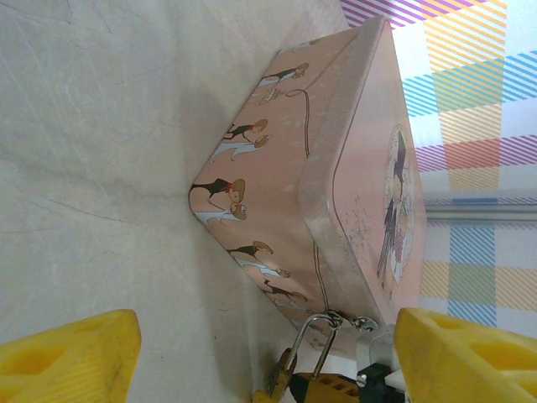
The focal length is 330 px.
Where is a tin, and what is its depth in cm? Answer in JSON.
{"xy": [277, 168], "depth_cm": 16.2}
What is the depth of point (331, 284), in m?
0.188
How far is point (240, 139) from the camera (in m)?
0.198
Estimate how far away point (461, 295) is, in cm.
71.6
